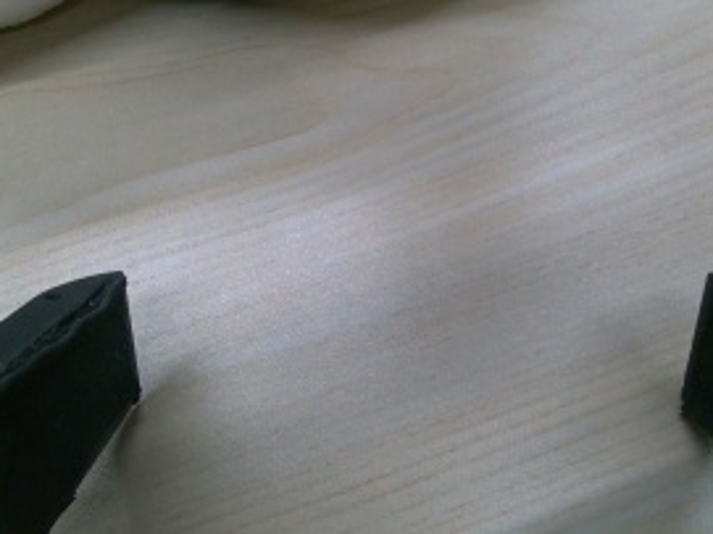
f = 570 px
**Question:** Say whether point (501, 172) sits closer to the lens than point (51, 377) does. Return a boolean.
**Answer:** false

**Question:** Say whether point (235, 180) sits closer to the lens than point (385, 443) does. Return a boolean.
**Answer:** false

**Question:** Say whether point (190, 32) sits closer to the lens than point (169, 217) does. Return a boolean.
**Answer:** false

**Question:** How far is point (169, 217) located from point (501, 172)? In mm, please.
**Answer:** 69 millimetres or so.

